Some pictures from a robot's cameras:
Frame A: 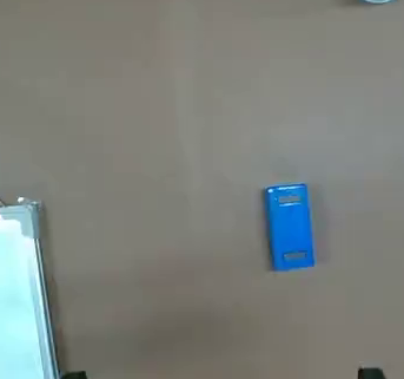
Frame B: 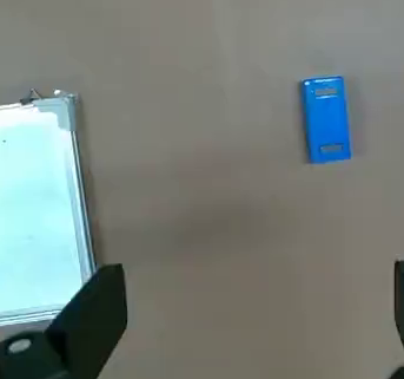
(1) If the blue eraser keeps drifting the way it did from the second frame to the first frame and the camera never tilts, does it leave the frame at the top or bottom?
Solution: bottom
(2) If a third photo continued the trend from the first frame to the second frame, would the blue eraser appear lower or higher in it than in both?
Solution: higher
